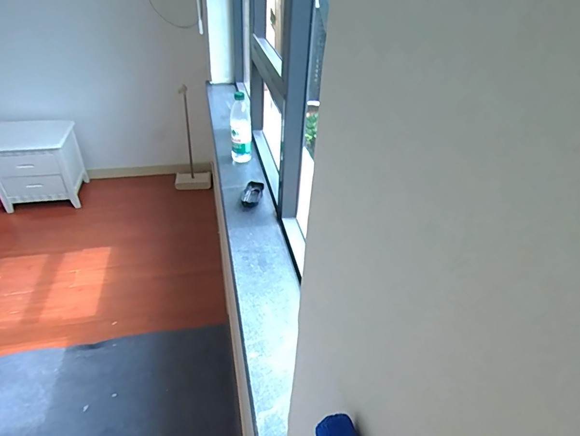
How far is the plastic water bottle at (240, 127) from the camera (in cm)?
128.1
